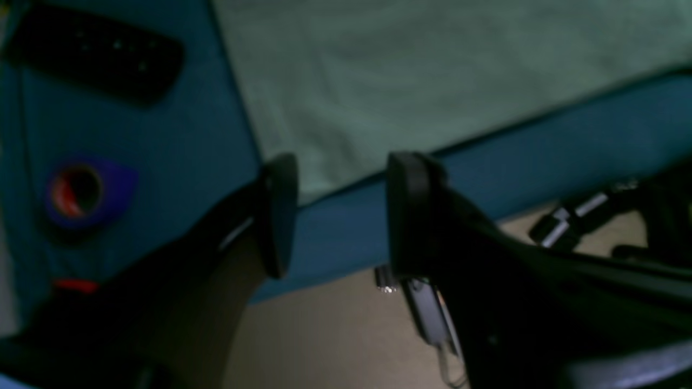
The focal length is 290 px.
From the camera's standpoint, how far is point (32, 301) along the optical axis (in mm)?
212

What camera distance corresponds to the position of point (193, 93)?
0.207 m

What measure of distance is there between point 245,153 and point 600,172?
0.239 meters

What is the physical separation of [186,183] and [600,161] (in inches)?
11.05

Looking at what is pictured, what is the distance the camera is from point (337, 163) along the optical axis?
19.5 centimetres

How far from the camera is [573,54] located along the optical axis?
193mm

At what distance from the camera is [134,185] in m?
0.207

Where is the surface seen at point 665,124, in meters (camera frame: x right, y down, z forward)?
(0.207, -0.048, 0.189)

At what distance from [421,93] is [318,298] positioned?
160mm

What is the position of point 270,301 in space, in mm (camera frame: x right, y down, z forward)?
(-59, 75, 211)

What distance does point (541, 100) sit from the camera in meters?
0.194

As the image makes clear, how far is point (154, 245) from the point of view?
20.7 centimetres

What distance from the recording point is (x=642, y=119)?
7.49 inches

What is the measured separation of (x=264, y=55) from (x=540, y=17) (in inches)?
7.49

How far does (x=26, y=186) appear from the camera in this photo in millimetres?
212

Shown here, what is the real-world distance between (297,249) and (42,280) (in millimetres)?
192

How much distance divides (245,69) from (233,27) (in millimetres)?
32

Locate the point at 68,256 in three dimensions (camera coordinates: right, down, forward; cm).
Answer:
(-20.5, 4.3, 21.0)
